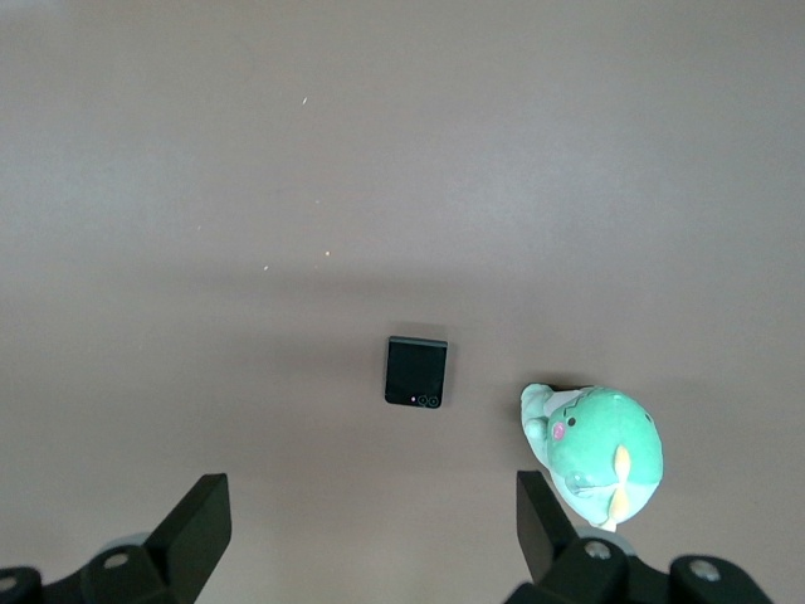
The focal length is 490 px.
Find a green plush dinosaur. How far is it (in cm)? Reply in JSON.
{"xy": [596, 441], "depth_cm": 42.3}
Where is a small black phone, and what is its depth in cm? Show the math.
Location: (415, 361)
Endpoints: (412, 405), (418, 339)
Apparent span = √((418 - 412)² + (405 - 339)²) = 66 px
Real span ≈ 8.3 cm
Distance from the camera = focal length · real span / apparent span = 490 · 8.3 / 66 = 61.6 cm
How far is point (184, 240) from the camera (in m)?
0.612
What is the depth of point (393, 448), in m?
0.623
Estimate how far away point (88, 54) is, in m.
0.591
